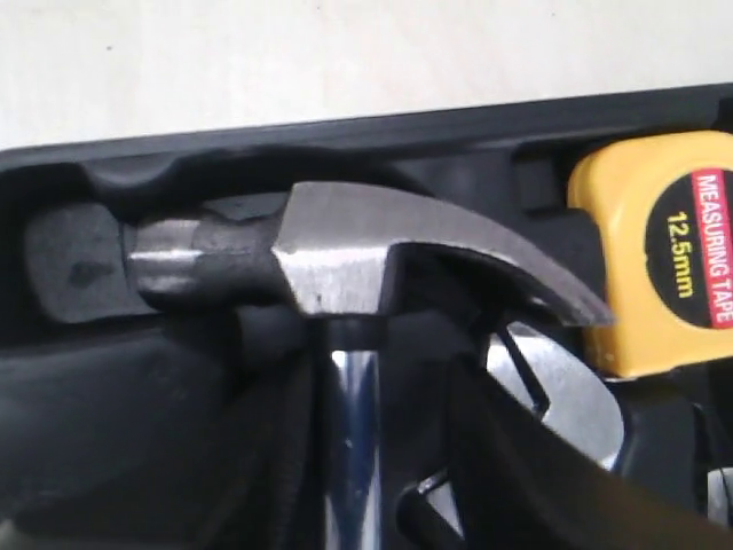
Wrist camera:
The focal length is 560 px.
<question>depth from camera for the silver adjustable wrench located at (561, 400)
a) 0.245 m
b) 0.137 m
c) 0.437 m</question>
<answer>b</answer>
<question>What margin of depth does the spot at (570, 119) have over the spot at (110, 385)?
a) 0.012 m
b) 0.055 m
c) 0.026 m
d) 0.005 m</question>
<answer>c</answer>
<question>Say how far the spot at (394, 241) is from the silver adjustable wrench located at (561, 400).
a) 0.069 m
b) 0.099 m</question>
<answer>a</answer>
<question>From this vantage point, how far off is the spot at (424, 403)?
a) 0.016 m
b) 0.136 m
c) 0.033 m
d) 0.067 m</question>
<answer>b</answer>
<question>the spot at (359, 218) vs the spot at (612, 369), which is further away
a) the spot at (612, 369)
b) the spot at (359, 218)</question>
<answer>a</answer>
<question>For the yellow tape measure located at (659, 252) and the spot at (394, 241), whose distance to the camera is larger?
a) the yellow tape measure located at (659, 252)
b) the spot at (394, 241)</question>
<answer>a</answer>
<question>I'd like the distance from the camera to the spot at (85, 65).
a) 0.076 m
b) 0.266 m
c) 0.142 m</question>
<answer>c</answer>
